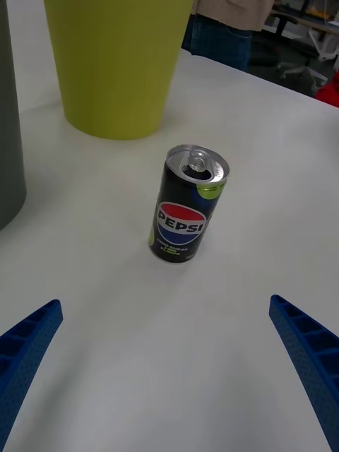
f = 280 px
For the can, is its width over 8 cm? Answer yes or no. no
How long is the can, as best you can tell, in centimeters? 11.2
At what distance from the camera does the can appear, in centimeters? 21.9
